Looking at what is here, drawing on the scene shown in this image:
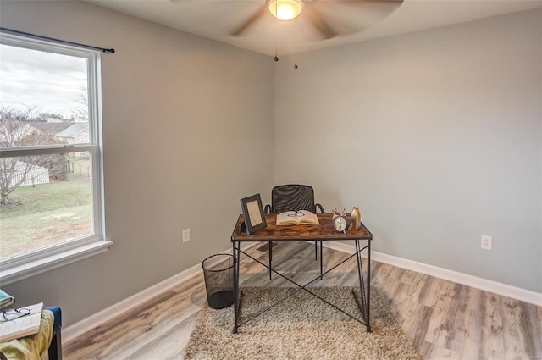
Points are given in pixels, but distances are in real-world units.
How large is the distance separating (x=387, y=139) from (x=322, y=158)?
0.76 metres

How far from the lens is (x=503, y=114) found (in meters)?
2.53

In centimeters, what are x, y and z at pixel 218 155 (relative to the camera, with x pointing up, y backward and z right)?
(25, -320, -53)

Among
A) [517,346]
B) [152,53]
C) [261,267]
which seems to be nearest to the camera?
[517,346]

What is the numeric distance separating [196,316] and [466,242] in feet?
7.84

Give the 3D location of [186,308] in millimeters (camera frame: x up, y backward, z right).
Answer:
(-1005, -2461, -658)

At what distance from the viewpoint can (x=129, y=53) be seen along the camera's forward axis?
2.35m

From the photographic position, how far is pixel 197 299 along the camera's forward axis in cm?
259

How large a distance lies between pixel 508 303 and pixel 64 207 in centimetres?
341

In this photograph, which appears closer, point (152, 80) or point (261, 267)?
point (152, 80)

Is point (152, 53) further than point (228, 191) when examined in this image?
No

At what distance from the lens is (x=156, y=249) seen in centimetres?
269

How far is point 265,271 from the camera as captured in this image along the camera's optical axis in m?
3.09

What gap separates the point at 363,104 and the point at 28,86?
2.77 meters

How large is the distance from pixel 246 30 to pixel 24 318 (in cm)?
234

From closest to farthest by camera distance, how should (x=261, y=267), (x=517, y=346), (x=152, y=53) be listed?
(x=517, y=346)
(x=152, y=53)
(x=261, y=267)

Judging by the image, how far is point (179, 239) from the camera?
289 cm

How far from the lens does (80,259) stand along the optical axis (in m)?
2.17

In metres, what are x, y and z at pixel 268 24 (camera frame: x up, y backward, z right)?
(1.27, -2.56, -0.02)

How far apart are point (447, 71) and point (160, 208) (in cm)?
275

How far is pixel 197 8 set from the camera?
7.15 ft

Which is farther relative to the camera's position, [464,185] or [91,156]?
[464,185]

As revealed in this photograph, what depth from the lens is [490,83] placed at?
2.56m
